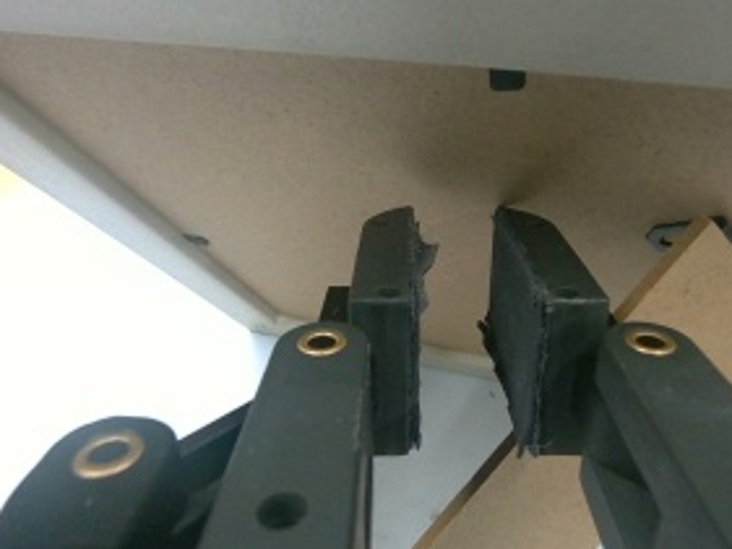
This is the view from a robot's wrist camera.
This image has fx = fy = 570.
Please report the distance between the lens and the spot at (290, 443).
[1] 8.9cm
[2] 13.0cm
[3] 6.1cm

[3] 6.1cm

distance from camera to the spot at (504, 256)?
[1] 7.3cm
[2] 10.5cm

[2] 10.5cm

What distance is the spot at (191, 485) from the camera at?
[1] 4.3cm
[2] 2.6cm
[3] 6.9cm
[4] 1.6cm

[3] 6.9cm

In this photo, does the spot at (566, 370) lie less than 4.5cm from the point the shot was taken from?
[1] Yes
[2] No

[2] No

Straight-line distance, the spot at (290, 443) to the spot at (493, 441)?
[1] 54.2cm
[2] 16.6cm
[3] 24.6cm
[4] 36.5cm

[2] 16.6cm

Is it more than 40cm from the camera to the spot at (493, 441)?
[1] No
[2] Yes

[1] No

